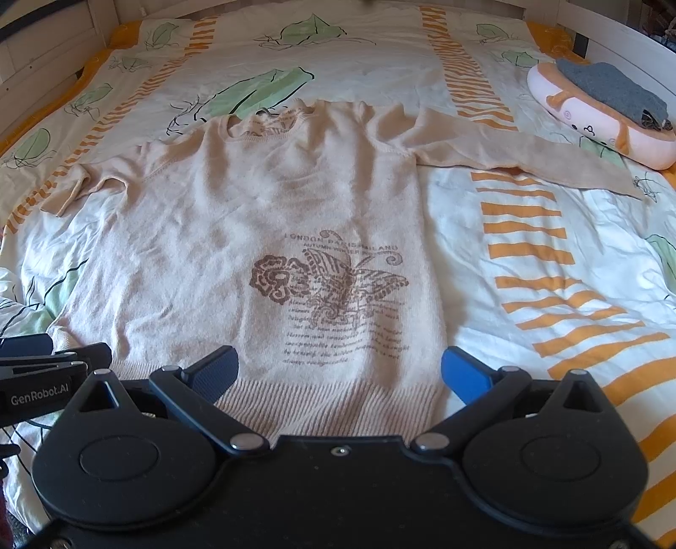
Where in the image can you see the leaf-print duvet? [528, 237]
